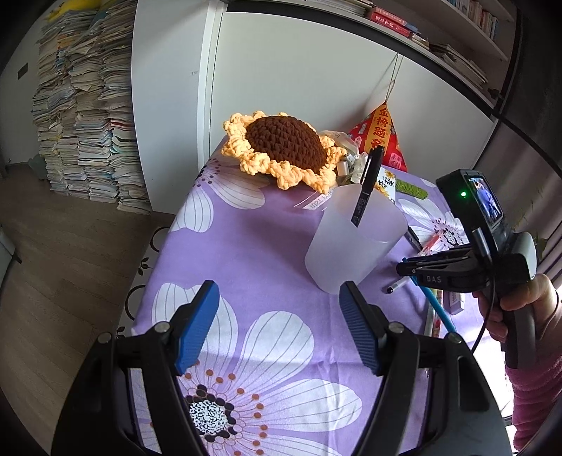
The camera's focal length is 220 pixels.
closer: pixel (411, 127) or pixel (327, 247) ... Pixel (327, 247)
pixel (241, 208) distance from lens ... 0.280 m
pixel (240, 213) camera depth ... 0.273 m
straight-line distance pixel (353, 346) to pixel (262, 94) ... 0.629 m
